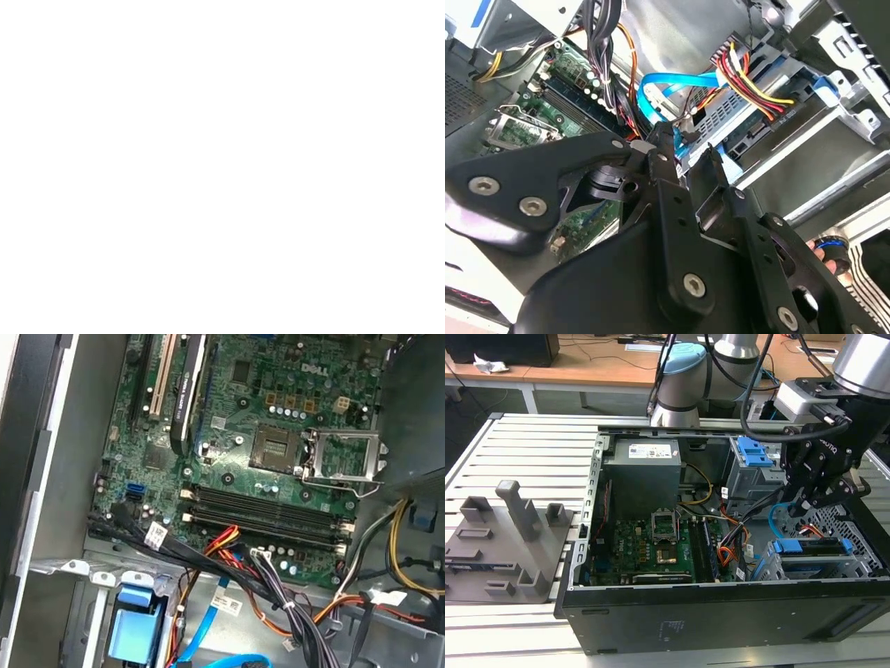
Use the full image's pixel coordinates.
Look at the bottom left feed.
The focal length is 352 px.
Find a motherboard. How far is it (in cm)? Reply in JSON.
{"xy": [269, 432], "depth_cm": 33.0}
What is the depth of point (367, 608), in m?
0.257
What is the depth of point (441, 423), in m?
0.239
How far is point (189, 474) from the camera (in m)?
0.329
